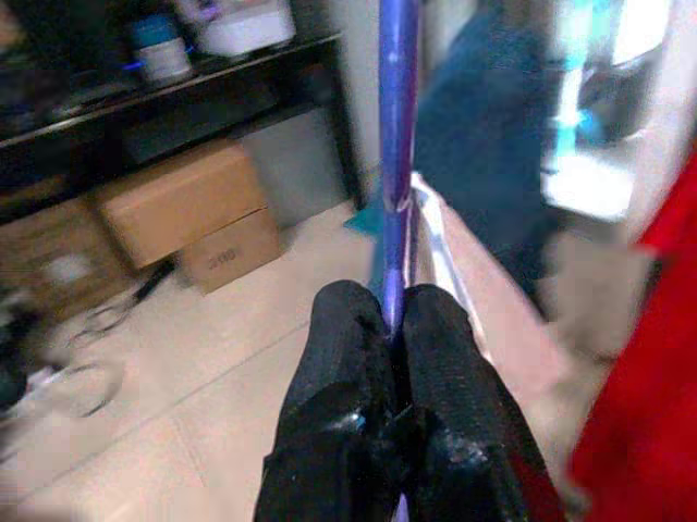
Prompt: Checking: how far is the spot at (408, 22) from my camera right now?
Response: 63 millimetres

Prompt: When you look at this photo, can you tell me which of the two, the spot at (212, 22) or the spot at (387, 135), is positioned farther away from the camera that took it?
Response: the spot at (212, 22)

Prompt: How far is the spot at (85, 420) from where the picture was taken?
Response: 1068 millimetres

Prompt: What's the spatial distance between the spot at (83, 480) and the spot at (387, 135)?
Response: 1148 millimetres

Prompt: Along the viewing direction, how far away is the spot at (83, 480)?
Response: 935 millimetres

Prompt: Could you estimate how far the spot at (680, 42) is from the camera?
Response: 601 millimetres

Prompt: how far between the spot at (85, 420) and the spot at (408, 22)
Response: 1273 millimetres

Prompt: What's the as-the-crow-flies distance from the spot at (84, 479) to the spot at (212, 22)?
Response: 1148 millimetres

